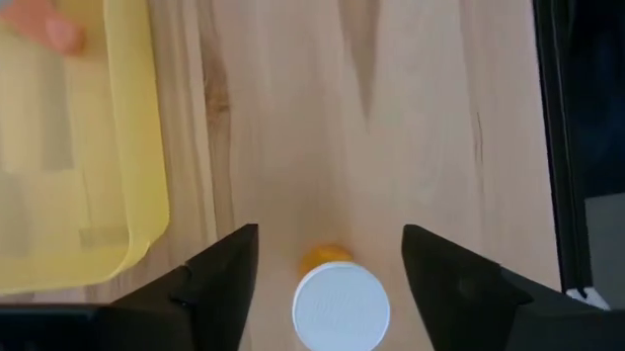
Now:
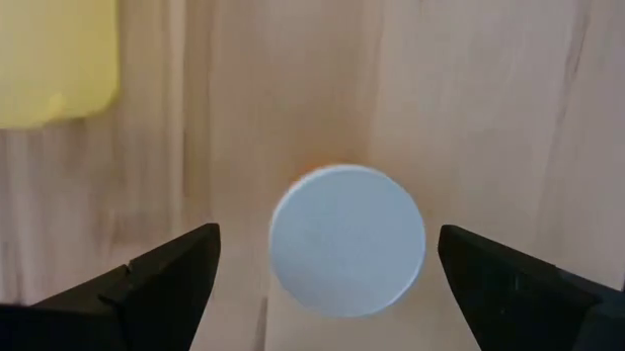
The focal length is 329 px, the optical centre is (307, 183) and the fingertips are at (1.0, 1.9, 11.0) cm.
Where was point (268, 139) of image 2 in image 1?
[281, 238]
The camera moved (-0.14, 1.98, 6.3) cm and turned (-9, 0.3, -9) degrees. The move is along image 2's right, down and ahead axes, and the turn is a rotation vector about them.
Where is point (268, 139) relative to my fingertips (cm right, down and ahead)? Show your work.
Match in image 1: (281, 238)
Lens distortion: small
Corrected for the turn = (281, 238) rotated by (9, -0.3, 9) degrees = (275, 181)
Shift in y = 181 - 139 = 42 px
Pixels from centre = 181 - 183 = -2 px
Depth = (focal length × move down - pixels from centre × move ahead) / shift = (329 × 1.98 - (-2) × 6.3) / 42 = (651.42 - (-12.6)) / 42 = 664.02 / 42 = 15.8 cm
Right of the camera = (x - centre x) × depth / focal length = (268 - 307) × 15.8 / 329 = -1.9 cm
Down from the camera = (y - centre y) × depth / focal length = (139 - 183) × 15.8 / 329 = -2.1 cm
Offset = (right, down, depth) - fingertips = (-1.9, -2.1, 15.8) - (1.0, 1.9, 11.0) = (-2.9, -4.0, 4.8) cm
If I closed now, would that point be between the fingertips? no
